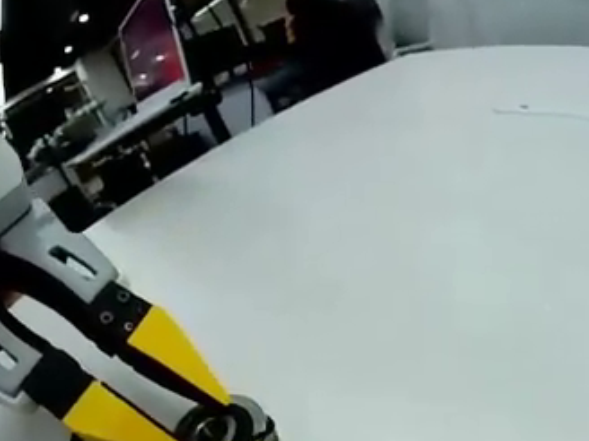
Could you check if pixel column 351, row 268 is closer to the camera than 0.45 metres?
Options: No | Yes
Yes
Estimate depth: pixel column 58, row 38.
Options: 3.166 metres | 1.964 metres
3.166 metres
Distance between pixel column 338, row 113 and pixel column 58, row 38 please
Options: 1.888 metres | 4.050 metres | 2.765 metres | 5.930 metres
4.050 metres
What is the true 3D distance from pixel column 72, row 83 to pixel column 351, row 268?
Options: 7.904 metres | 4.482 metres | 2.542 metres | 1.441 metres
4.482 metres
